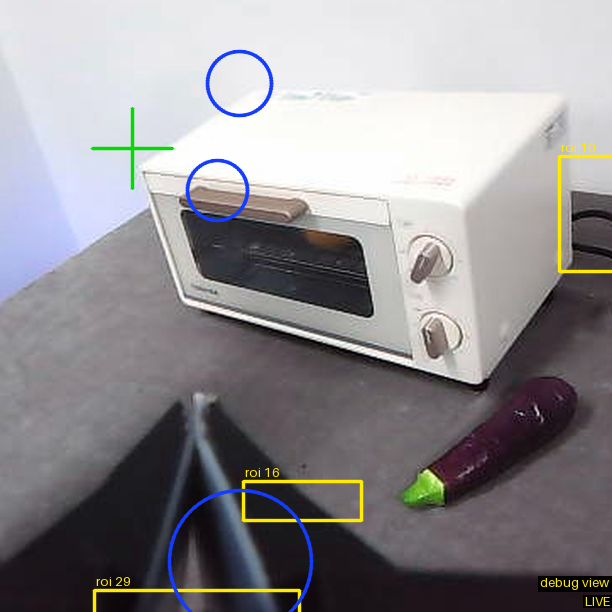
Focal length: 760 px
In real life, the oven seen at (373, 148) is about 42 centimetres long.
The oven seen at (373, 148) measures 27 centimetres across.
